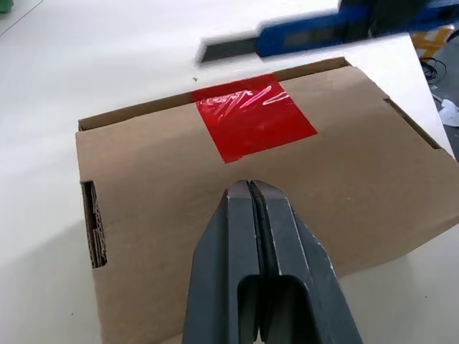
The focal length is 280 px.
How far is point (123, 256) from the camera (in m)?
0.097
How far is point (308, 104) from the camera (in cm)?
14.3
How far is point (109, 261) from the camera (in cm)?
9.7
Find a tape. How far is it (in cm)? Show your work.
Location: (254, 117)
Endpoints: (207, 128), (293, 100)
Apparent size = sqrt((293 - 207)^2 + (128 - 100)^2) = 90 px
Real size: about 4.7 cm
Distance = focal length * real size / apparent size = 280 * 4.7 / 90 = 14.6 cm
